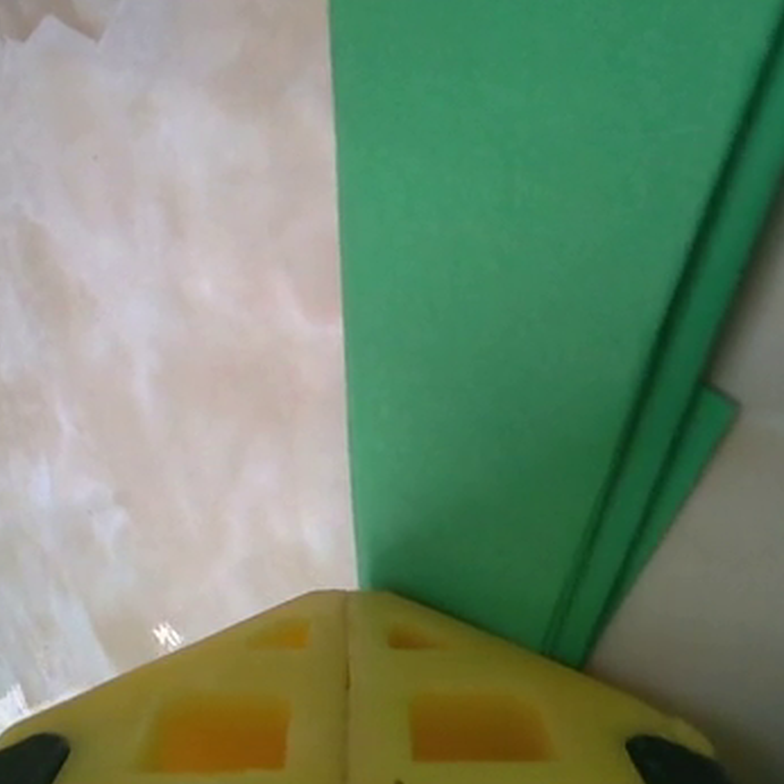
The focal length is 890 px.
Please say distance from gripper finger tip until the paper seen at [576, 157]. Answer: 56 millimeters
